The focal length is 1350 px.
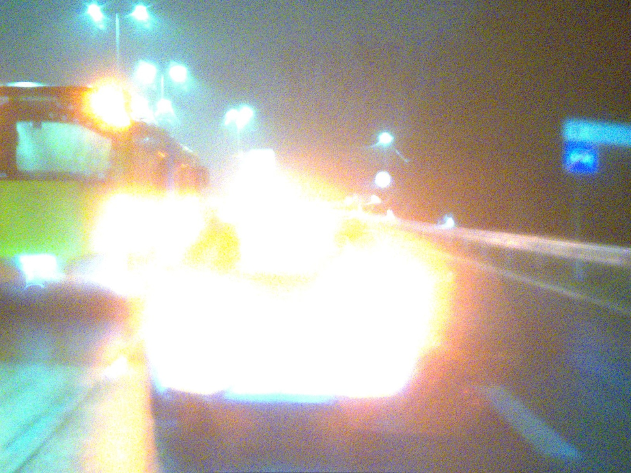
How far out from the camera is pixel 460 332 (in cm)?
1693

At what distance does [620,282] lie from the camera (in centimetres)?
2520

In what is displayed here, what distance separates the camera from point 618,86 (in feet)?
91.0

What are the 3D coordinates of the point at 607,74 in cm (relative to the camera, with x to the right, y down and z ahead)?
(597, -330, 2774)

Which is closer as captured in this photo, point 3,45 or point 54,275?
point 54,275

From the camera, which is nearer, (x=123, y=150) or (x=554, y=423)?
(x=554, y=423)

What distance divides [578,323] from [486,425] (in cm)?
1894

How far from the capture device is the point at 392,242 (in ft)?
28.2

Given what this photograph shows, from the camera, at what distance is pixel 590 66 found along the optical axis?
27.6 m

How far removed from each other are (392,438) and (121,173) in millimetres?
9997

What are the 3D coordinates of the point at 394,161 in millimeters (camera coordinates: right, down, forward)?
(4394, -4148, 75522)

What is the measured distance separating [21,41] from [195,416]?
23.8 meters

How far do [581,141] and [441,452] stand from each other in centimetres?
1993

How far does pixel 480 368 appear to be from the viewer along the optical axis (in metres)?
13.3

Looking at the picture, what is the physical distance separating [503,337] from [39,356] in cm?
617

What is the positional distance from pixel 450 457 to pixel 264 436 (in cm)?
116

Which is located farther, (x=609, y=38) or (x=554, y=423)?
(x=609, y=38)

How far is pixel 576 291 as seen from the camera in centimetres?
2454

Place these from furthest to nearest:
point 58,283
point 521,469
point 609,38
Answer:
point 609,38, point 58,283, point 521,469

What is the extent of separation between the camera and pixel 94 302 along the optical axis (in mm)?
17937

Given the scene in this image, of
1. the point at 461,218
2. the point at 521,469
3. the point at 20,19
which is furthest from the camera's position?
the point at 461,218

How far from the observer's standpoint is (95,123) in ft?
58.7

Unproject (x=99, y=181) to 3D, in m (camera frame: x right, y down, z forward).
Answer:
(-2.87, -0.73, 17.93)
